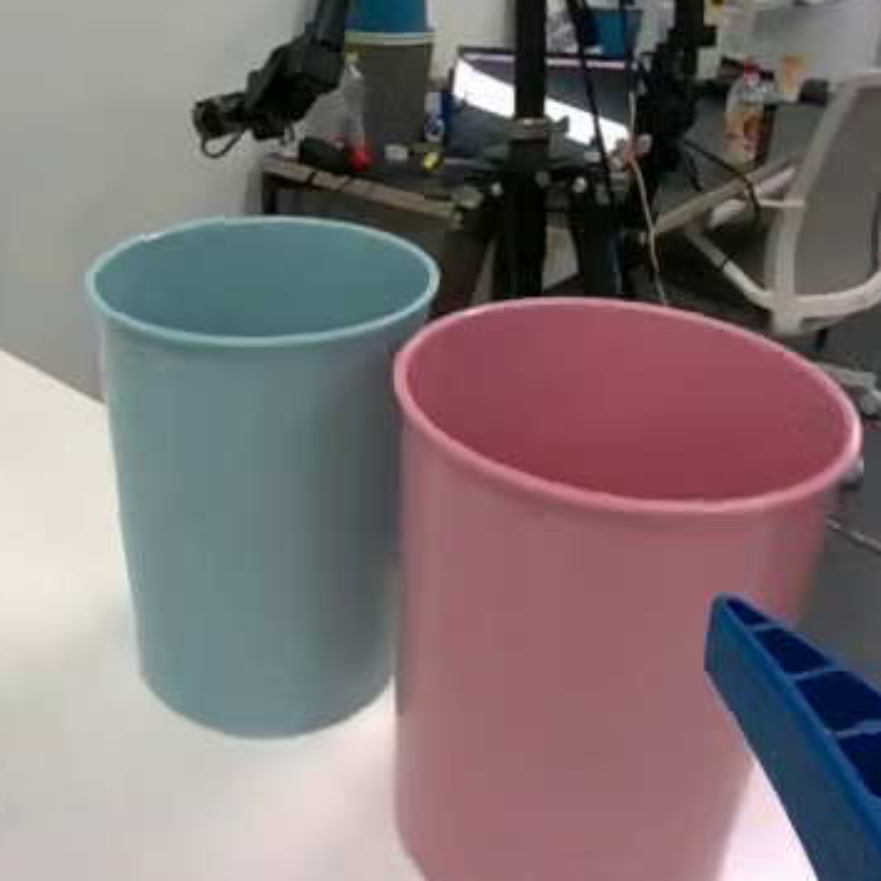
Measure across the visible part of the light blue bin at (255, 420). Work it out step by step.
Actual size ≈ 26.7 cm
Opposite edges: (262, 220), (262, 734)
Apparent size = 734 − 220 = 514 px
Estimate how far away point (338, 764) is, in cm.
47.8
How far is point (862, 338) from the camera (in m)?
2.991
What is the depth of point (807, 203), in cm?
209.0
